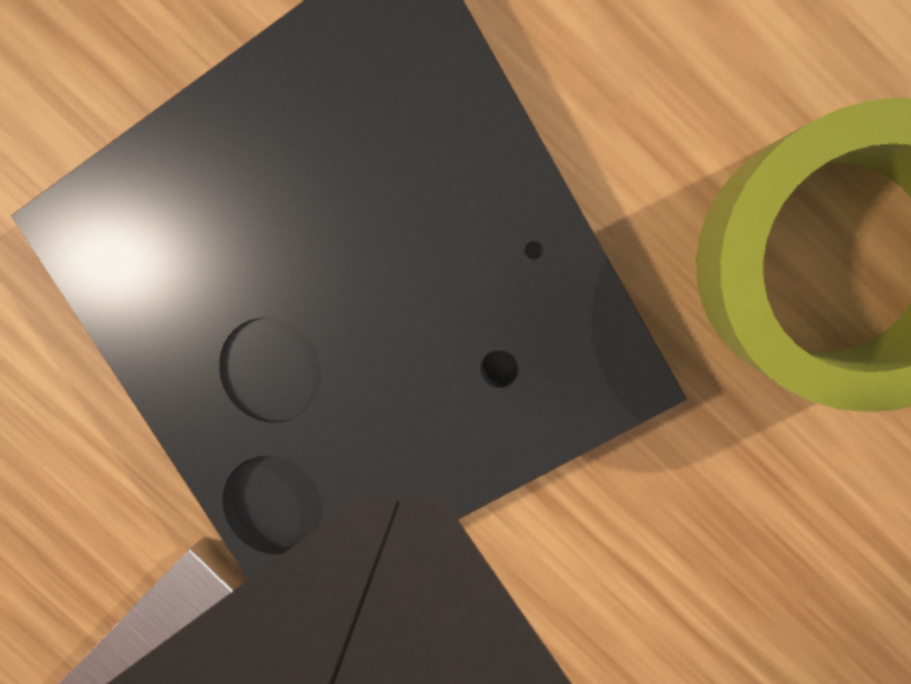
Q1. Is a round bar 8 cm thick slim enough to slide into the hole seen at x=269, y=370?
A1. nope

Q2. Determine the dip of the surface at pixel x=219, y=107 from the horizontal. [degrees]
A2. 0°

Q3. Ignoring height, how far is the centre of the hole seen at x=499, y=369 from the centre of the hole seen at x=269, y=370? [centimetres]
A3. 10 cm

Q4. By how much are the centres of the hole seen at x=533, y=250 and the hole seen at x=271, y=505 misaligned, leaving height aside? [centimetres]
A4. 16 cm

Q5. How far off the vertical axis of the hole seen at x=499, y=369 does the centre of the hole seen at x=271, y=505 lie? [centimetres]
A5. 12 cm

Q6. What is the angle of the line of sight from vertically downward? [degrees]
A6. 13°

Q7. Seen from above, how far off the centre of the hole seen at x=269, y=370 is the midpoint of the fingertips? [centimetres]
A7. 10 cm

